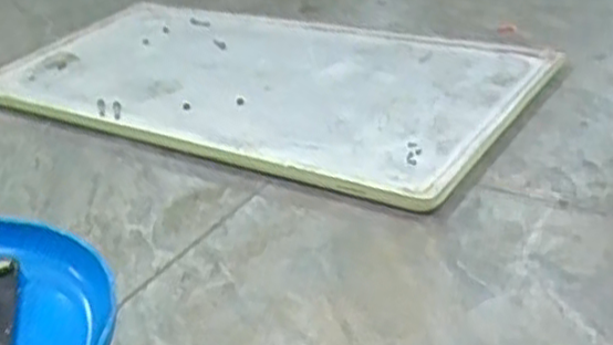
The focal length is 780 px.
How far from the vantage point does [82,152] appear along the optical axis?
1.509 metres

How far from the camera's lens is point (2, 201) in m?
1.396

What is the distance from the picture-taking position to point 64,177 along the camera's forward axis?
142.7cm

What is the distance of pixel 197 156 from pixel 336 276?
47.3 cm

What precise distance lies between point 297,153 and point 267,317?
416 millimetres

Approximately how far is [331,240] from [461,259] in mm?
191

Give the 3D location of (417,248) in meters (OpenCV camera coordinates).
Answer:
(0.156, 0.107, 1.094)

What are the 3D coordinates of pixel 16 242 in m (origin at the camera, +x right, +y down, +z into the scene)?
(-0.228, 0.055, 0.615)

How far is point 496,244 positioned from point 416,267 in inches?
5.03

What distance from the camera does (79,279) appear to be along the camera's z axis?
0.569m

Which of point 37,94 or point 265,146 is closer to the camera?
point 265,146

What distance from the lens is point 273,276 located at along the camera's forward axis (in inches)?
42.06

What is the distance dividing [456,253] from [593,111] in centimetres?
53.2

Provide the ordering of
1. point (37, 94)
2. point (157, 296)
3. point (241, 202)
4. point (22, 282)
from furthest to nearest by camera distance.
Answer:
point (37, 94)
point (241, 202)
point (157, 296)
point (22, 282)

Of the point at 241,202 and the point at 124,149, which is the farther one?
the point at 124,149

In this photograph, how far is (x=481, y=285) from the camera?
987 mm

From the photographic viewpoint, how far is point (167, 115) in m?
1.574

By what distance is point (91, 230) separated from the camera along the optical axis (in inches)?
49.45

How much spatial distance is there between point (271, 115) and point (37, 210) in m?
0.456

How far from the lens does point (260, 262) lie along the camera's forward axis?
1.105 meters

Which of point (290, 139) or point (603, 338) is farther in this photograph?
point (290, 139)

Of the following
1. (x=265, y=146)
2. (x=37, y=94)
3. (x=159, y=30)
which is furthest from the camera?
(x=159, y=30)

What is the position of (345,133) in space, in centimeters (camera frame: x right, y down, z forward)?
(7.0, -7.0, 137.9)
